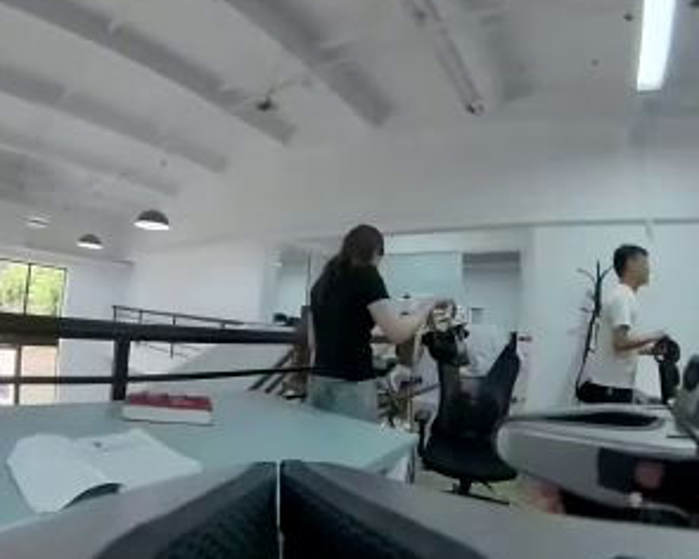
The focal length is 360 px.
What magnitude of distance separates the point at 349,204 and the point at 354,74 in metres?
1.599

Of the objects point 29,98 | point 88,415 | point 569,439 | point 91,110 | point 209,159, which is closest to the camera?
point 569,439

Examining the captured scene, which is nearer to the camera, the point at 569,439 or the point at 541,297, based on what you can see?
the point at 569,439

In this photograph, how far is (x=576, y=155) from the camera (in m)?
3.304

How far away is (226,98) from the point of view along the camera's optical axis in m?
4.035

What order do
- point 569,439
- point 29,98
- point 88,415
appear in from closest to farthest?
point 569,439, point 88,415, point 29,98

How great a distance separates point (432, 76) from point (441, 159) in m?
0.929

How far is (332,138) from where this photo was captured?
487.9 centimetres

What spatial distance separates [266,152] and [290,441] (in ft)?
17.227

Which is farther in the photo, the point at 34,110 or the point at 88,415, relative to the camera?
the point at 34,110

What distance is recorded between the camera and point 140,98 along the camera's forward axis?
3.843 metres

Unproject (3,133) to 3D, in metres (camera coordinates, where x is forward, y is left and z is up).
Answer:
(3.508, 4.900, 2.260)

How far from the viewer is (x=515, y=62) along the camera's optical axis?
308.5 cm

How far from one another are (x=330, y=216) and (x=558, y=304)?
2.876 meters

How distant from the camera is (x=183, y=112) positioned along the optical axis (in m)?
4.277

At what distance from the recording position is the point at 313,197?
490.1 cm

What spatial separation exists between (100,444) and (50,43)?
14.202ft

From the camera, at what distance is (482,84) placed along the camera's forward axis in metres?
3.307

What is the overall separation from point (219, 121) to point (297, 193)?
4.968 feet

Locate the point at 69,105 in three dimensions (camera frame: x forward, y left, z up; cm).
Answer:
(348.5, 350.1, 235.4)

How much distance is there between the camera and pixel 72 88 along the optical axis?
3.383 meters

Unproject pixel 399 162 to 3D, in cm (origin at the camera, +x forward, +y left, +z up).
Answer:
(435.8, -63.4, 144.2)

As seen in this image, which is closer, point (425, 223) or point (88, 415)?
point (88, 415)
